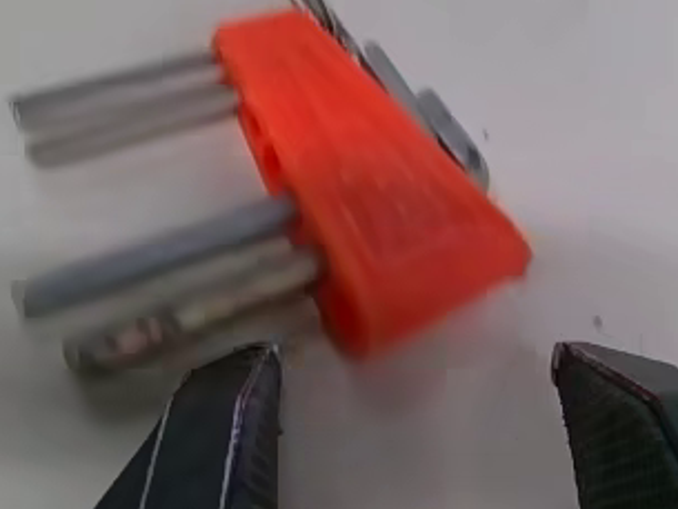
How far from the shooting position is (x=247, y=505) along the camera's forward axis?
0.222ft

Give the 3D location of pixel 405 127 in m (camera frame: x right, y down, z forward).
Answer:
(0.008, -0.016, 0.115)

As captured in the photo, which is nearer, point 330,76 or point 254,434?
point 254,434

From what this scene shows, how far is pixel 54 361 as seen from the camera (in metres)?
0.10

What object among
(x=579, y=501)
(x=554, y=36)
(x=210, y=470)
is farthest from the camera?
(x=554, y=36)

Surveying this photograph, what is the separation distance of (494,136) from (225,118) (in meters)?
0.04

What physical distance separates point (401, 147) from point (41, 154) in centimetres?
4.6

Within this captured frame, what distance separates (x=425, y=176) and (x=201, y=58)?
0.04m

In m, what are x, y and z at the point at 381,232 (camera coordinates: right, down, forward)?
(0.005, -0.002, 0.105)

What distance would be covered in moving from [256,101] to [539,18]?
5.6cm

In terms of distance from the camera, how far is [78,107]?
115 mm

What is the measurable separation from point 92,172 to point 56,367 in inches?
1.11

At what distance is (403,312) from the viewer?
103 millimetres

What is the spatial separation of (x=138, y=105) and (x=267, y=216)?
0.03 meters

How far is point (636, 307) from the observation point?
0.402 feet

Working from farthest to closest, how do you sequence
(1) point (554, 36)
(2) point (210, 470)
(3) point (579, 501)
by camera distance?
(1) point (554, 36) > (3) point (579, 501) > (2) point (210, 470)

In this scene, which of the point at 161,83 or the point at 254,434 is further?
the point at 161,83

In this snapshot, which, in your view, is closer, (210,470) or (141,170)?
(210,470)

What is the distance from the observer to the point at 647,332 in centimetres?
12.1

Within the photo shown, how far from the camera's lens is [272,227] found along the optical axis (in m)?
0.11

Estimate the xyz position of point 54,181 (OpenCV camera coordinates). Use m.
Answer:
(-0.037, -0.009, 0.113)

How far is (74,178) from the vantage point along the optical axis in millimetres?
114

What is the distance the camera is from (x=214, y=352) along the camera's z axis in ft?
0.35
